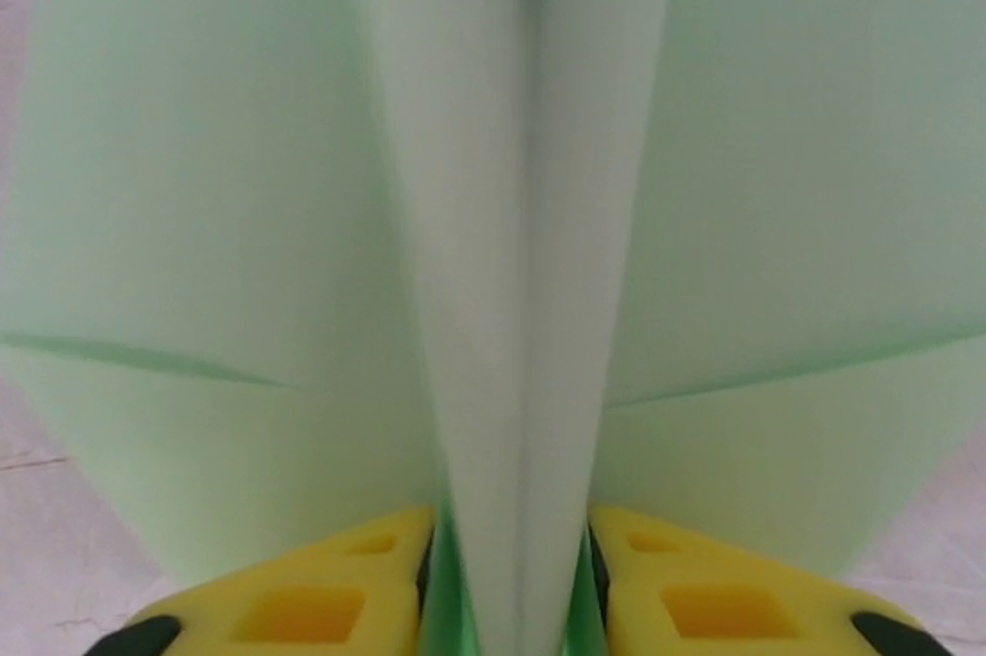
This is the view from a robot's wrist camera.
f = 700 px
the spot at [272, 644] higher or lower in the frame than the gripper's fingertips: lower
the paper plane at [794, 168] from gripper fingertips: 0.059 m
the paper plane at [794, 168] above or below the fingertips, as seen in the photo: above
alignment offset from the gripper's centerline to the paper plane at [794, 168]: right by 0.032 m; up by 0.048 m
